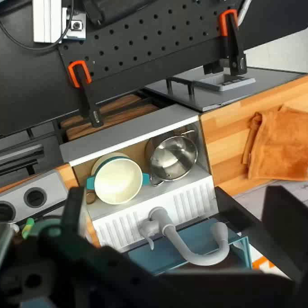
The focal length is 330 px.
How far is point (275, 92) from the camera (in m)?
0.809
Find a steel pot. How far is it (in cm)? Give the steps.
Location: (174, 157)
Edge pixels: (147, 162), (197, 151)
Size in the image = √((197 − 147)² + (162 − 151)²) = 51 px
True size ≈ 13.5 cm
Depth = focal length × true size ÷ size in the image = 330 × 13.5 ÷ 51 = 87.4 cm
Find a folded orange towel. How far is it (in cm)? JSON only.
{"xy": [287, 144], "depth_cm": 83.8}
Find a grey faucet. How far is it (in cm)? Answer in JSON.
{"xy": [171, 231], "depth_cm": 77.7}
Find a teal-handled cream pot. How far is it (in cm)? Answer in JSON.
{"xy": [118, 181], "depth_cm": 84.9}
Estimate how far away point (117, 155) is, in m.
0.822
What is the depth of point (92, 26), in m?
0.516
